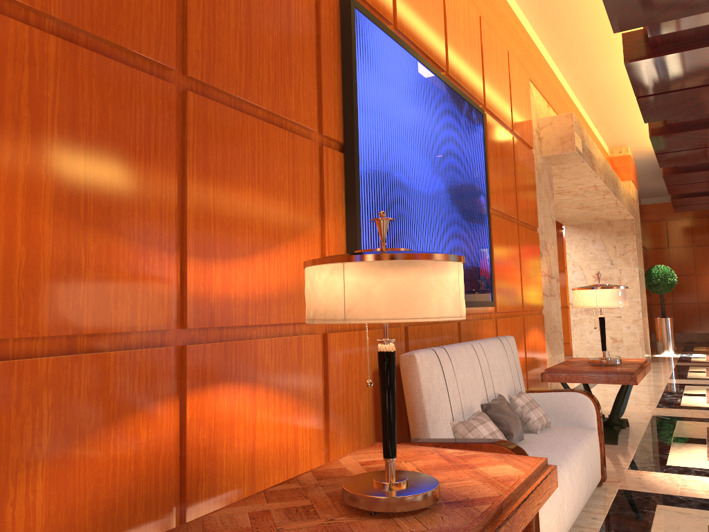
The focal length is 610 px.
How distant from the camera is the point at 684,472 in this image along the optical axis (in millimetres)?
4078

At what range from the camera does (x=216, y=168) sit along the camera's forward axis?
203cm

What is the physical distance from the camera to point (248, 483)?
205 centimetres

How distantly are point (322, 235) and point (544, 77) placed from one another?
5339 mm

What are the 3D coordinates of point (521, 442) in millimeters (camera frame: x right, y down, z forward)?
(902, 1083, 3310)

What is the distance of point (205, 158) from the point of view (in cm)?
199

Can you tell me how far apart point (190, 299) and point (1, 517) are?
0.74 m

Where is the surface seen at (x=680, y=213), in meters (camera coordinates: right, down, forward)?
(9.34, -0.79, 17.58)

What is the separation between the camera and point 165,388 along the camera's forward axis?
177 centimetres

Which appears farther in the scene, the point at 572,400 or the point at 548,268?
the point at 548,268

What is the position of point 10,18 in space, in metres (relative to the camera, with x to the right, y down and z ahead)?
(-0.81, -0.53, 1.45)

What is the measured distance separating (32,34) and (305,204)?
120 centimetres

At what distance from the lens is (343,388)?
2.62 metres

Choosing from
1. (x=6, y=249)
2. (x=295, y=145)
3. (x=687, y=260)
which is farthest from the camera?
(x=687, y=260)

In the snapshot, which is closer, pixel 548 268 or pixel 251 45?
pixel 251 45

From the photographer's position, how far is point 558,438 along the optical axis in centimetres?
341

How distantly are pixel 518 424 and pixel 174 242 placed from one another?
225cm

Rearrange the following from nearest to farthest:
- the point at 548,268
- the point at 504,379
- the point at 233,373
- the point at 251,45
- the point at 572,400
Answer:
the point at 233,373
the point at 251,45
the point at 504,379
the point at 572,400
the point at 548,268

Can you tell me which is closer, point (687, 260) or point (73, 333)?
point (73, 333)

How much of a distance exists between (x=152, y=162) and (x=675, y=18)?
175 inches

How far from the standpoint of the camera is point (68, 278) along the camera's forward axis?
5.01 ft

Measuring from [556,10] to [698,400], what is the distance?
4.67 m

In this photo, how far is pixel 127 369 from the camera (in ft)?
5.45
